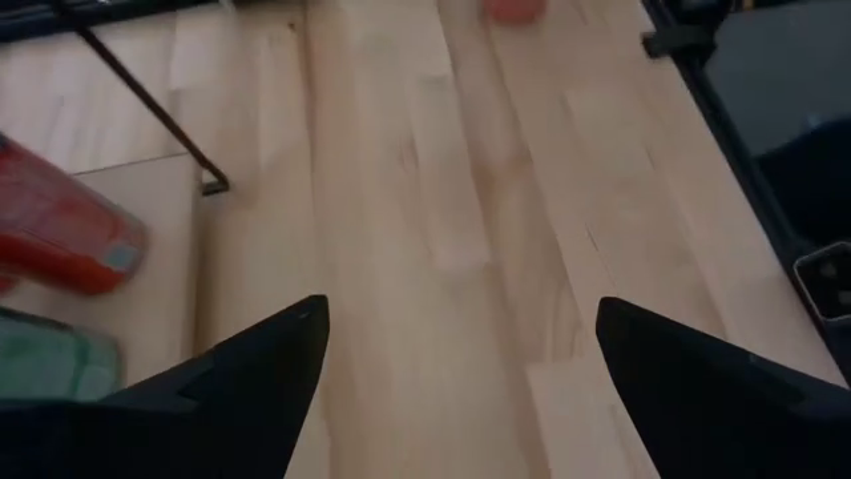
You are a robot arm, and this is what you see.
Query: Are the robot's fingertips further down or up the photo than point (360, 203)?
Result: Down
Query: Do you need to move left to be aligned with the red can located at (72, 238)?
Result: Yes
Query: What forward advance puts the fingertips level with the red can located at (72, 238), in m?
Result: 0.136
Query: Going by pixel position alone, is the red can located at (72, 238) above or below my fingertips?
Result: Above
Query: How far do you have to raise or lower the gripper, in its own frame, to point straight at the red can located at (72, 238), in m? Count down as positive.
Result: 0.026
